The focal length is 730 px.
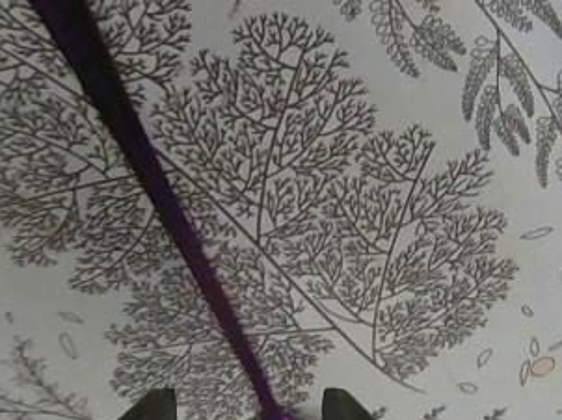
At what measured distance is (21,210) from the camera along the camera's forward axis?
6.06 inches

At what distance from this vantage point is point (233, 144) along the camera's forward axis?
0.501ft

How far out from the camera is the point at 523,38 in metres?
0.149

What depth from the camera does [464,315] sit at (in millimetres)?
190

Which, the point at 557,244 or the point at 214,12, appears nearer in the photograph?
the point at 214,12

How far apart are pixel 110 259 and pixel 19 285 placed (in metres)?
0.022

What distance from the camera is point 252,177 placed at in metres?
0.158

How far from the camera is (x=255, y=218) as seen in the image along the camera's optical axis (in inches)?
6.45

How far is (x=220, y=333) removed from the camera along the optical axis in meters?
0.182

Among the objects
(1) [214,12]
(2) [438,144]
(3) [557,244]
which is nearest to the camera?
(1) [214,12]

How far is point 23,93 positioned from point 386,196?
0.079m

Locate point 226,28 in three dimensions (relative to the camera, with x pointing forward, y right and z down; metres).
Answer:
(0.139, -0.010, -0.033)

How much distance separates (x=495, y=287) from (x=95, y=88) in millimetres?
109

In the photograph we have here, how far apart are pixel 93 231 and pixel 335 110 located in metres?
0.058

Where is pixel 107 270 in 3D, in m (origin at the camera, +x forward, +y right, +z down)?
(0.166, -0.040, 0.014)

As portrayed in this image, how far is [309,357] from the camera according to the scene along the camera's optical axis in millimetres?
191

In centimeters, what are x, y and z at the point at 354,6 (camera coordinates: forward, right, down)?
(14.1, 1.3, -3.7)

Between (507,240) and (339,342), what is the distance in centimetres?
4.9

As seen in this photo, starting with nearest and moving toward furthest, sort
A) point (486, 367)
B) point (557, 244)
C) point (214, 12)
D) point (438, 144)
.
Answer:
1. point (214, 12)
2. point (438, 144)
3. point (557, 244)
4. point (486, 367)

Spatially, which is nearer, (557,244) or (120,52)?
(120,52)

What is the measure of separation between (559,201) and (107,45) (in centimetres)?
10.7

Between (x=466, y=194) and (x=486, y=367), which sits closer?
(x=466, y=194)

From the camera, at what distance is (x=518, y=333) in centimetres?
19.7
